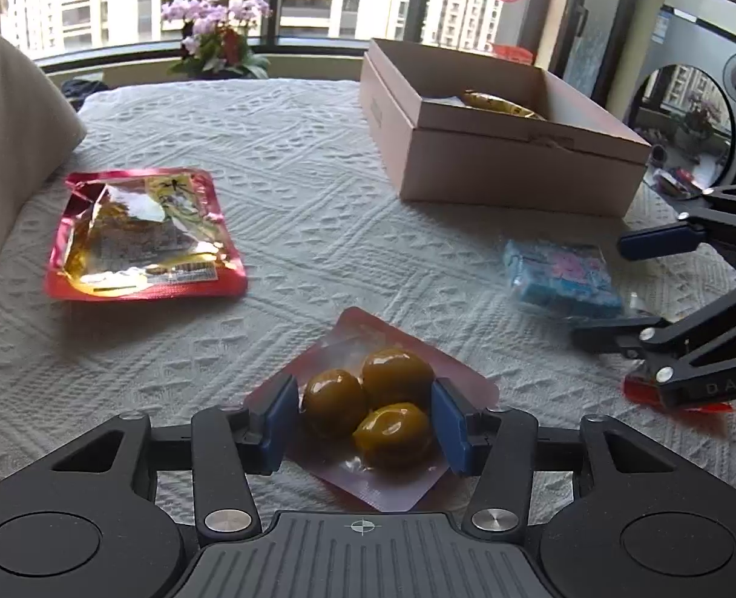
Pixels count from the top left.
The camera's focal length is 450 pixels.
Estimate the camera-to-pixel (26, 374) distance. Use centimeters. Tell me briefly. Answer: The camera sees pixel (26, 374) at a depth of 15.1 cm.
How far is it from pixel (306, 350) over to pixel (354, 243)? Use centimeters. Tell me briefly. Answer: In the real scene, pixel (306, 350) and pixel (354, 243) are separated by 8.3 cm, point to point.
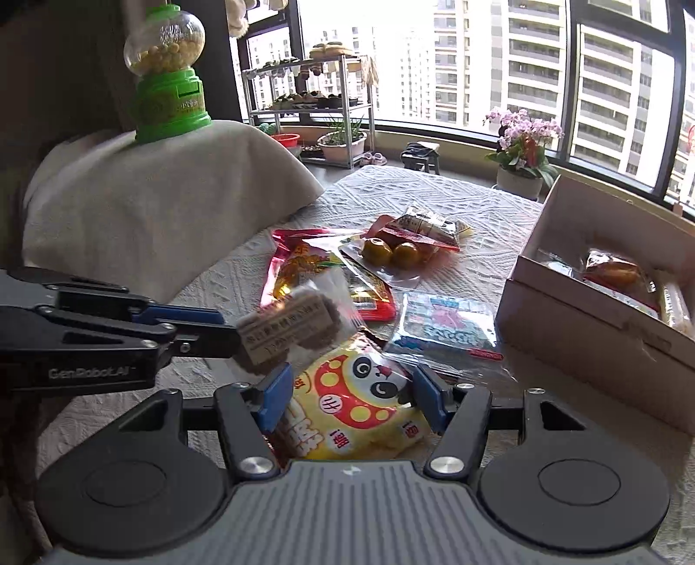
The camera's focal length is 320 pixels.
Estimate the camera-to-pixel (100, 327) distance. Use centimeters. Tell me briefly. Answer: The camera sees pixel (100, 327) at a depth of 10.3 cm.
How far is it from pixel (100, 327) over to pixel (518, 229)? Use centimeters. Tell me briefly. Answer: In the real scene, pixel (100, 327) and pixel (518, 229) are separated by 37.2 cm, point to point.
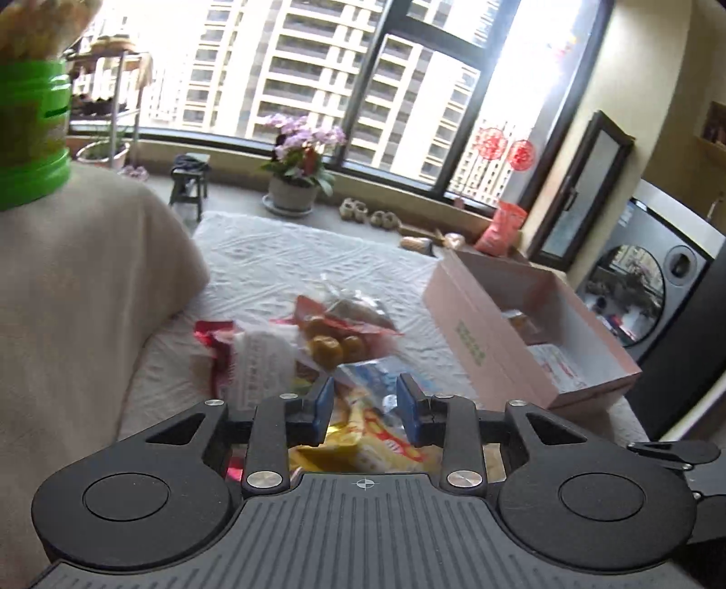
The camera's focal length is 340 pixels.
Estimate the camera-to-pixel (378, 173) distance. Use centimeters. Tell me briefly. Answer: The camera sees pixel (378, 173) at a depth of 201.7 cm.
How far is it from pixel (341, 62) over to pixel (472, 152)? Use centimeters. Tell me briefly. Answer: In the real scene, pixel (341, 62) and pixel (472, 152) are separated by 102.2 cm, point to point.
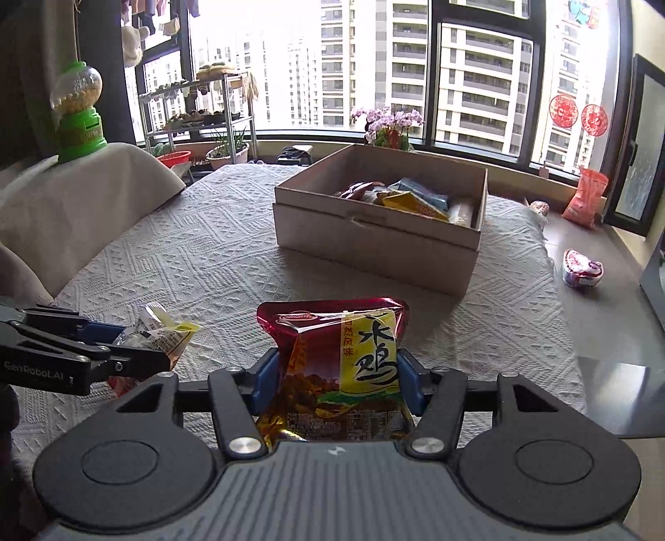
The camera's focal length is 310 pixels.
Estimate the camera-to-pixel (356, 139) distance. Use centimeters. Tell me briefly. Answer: The camera sees pixel (356, 139) at a depth of 194.6 cm.
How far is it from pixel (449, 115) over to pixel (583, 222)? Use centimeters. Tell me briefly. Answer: In the real scene, pixel (449, 115) and pixel (583, 222) are separated by 115.9 cm, point to point.
